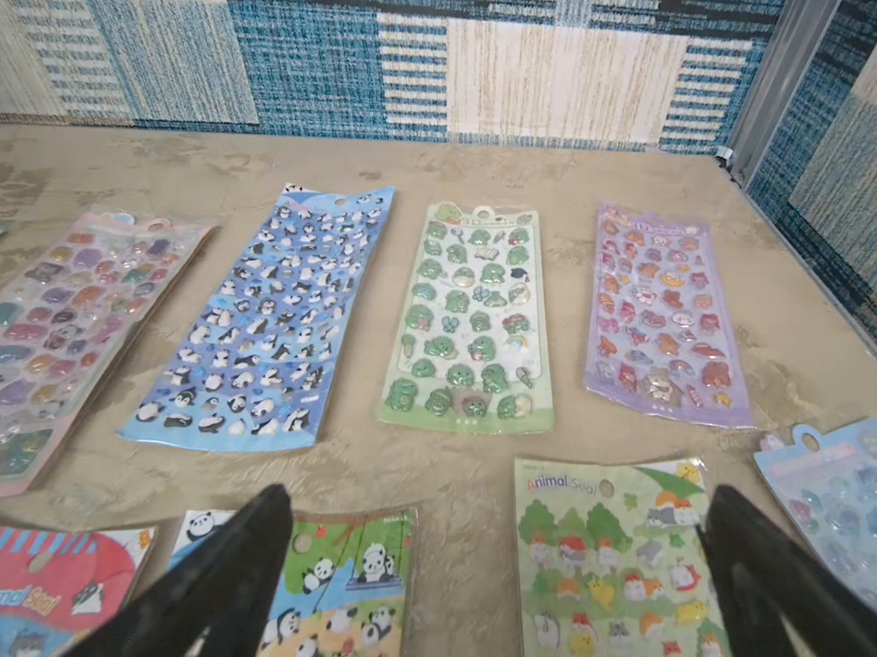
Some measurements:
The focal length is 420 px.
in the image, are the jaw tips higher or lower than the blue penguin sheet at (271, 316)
Lower

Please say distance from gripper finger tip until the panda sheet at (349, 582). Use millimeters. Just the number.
125

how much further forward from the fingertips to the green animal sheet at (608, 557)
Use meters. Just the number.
0.057

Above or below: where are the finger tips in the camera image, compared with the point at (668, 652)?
Above

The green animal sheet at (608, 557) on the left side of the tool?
No

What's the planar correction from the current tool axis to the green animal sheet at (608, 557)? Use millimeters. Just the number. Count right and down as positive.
[49, 104]

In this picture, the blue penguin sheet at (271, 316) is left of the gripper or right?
left

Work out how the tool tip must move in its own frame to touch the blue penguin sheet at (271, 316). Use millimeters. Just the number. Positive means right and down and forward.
[-151, 56, 172]

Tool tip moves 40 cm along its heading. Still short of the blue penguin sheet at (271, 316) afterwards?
No

